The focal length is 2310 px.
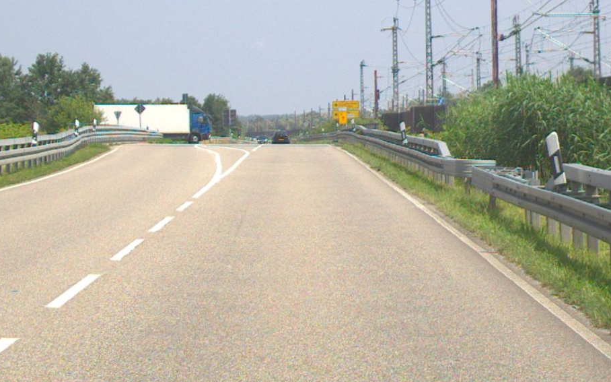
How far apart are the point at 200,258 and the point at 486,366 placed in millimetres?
10250

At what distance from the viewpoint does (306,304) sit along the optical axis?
18.2 m

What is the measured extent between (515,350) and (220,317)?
115 inches

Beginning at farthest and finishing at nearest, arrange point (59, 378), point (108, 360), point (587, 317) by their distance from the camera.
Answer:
1. point (587, 317)
2. point (108, 360)
3. point (59, 378)

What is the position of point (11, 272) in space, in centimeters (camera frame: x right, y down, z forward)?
(-276, 76, 2164)

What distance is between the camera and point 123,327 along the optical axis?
1620 cm

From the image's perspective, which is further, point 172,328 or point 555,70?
point 555,70

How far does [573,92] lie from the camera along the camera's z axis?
47.3 m

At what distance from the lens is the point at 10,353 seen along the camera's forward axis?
14.4 m

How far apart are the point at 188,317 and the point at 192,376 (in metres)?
3.68

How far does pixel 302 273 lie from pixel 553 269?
7.76 ft

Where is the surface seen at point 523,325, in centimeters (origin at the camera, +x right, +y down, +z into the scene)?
(157, 96, 1653)

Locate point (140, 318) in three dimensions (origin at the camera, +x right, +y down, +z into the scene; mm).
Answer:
(-1207, 922, 16894)

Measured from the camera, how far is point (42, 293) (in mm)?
18920

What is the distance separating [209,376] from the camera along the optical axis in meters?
13.3

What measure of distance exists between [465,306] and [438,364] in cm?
420

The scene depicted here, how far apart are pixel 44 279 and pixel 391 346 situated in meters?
6.31

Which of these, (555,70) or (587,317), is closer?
(587,317)

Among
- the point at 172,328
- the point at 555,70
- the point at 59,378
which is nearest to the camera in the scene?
the point at 59,378

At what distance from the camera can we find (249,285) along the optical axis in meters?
20.2

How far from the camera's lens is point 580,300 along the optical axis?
18.4 meters

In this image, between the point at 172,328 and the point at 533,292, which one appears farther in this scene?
the point at 533,292

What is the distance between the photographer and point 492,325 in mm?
16584
